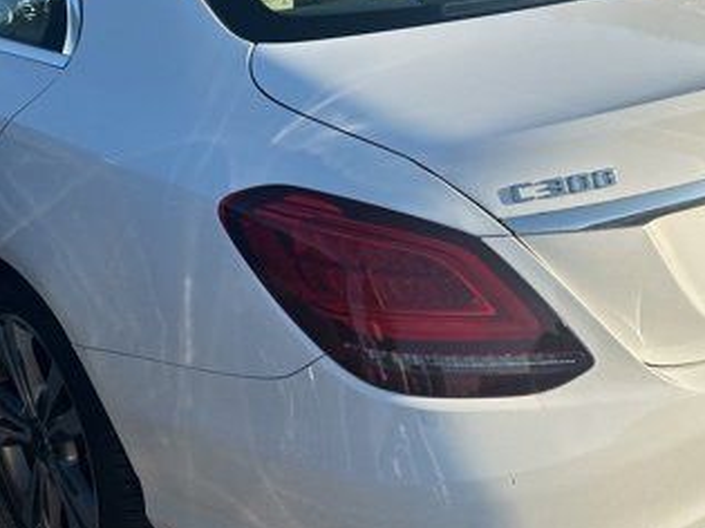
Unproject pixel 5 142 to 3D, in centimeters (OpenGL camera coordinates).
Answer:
(-73, 26, -231)

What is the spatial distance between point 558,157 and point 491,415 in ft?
1.34

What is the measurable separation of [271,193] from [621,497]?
729 mm

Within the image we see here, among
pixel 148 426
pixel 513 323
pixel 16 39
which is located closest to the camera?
pixel 513 323

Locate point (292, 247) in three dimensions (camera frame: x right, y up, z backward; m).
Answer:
(-0.09, 0.03, -1.72)

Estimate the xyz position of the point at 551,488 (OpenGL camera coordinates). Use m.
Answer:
(0.30, -0.34, -1.70)

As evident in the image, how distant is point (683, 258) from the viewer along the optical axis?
5.99 feet

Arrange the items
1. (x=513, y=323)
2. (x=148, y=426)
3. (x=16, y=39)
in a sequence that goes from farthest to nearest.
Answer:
(x=16, y=39) → (x=148, y=426) → (x=513, y=323)

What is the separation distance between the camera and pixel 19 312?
7.59 feet

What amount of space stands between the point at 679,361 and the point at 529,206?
1.27 feet

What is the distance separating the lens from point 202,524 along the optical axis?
1.98 m

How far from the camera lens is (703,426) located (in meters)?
1.83

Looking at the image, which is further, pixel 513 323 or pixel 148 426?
pixel 148 426

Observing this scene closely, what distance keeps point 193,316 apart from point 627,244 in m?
0.71

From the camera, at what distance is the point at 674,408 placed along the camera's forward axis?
1796 millimetres

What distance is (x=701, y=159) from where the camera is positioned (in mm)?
1838

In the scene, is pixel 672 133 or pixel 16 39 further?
pixel 16 39

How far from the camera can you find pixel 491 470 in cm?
166

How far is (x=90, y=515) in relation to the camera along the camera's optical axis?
7.66ft

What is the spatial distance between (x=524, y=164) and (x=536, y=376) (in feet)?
1.06

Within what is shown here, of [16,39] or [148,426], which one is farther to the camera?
[16,39]

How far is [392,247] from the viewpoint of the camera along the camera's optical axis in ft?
5.48

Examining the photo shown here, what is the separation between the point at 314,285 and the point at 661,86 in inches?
28.3
